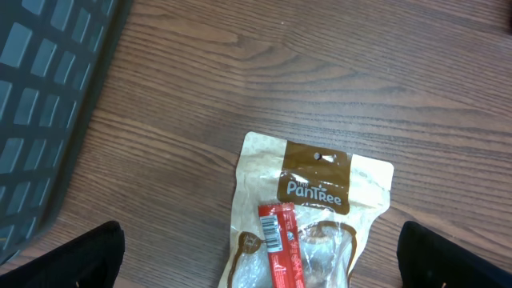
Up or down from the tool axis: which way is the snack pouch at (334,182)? down
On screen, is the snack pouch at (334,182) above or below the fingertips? Above
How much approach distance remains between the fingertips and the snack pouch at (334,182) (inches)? 5.7
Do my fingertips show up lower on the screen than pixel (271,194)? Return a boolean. True
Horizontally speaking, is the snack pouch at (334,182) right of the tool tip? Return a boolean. True
